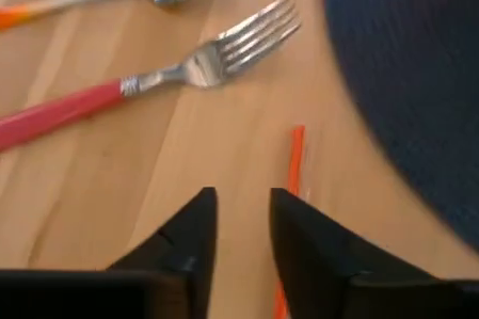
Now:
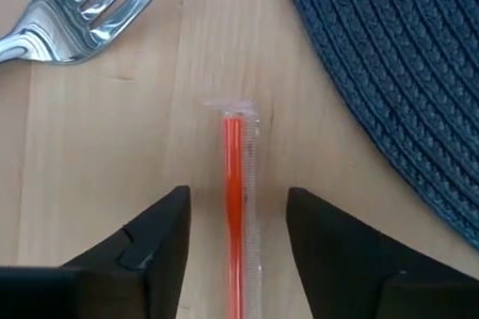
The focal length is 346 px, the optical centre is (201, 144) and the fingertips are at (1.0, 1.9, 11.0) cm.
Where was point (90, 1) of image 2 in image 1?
[228, 52]
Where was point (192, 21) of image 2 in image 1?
[281, 76]
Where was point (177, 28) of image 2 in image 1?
[272, 79]
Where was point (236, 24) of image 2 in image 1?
[305, 80]
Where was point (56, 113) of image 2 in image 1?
[190, 116]
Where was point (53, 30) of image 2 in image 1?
[201, 67]
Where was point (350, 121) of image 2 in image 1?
[371, 137]
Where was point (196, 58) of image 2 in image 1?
[280, 96]
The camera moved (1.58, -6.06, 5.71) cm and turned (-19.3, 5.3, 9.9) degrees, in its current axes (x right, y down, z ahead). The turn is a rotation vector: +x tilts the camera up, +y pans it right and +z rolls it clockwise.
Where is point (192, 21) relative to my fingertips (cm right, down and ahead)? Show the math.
Same point in image 1: (281, 76)
Lens distortion: small
Corrected for the turn = (281, 76) rotated by (19.3, -5.3, -9.9) degrees = (231, -69)
Disparity in y = -69 - 21 = -90 px
Pixels from centre = -69 - 144 = -213 px
Depth = (focal length * move down - pixels from centre * move ahead) / disparity = (346 * (-6.06) - (-213) * 5.71) / (-90) = (-2096.76 - (-1216.23)) / (-90) = -880.53 / (-90) = 9.8 cm
Right of the camera = (x - centre x) * depth / focal length = (192 - 201) * 9.8 / 346 = -0.3 cm
Down from the camera = (y - centre y) * depth / focal length = (21 - 144) * 9.8 / 346 = -3.5 cm
From the fingertips = (right, down, depth) - fingertips = (-0.3, -3.5, 9.8) - (1.0, 1.9, 11.0) = (-1.3, -5.4, -1.2) cm
If I closed now, would that point be between the fingertips? no
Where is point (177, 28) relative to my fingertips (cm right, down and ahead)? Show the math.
Same point in image 1: (272, 79)
Lens distortion: small
Corrected for the turn = (272, 79) rotated by (19.3, -5.3, -9.9) degrees = (222, -63)
Disparity in y = -63 - 28 = -91 px
Pixels from centre = -63 - 144 = -207 px
Depth = (focal length * move down - pixels from centre * move ahead) / disparity = (346 * (-6.06) - (-207) * 5.71) / (-91) = (-2096.76 - (-1181.97)) / (-91) = -914.79 / (-91) = 10.1 cm
Right of the camera = (x - centre x) * depth / focal length = (177 - 201) * 10.1 / 346 = -0.7 cm
Down from the camera = (y - centre y) * depth / focal length = (28 - 144) * 10.1 / 346 = -3.4 cm
From the fingertips = (right, down, depth) - fingertips = (-0.7, -3.4, 10.1) - (1.0, 1.9, 11.0) = (-1.7, -5.3, -0.9) cm
If I closed now, would that point be between the fingertips? no
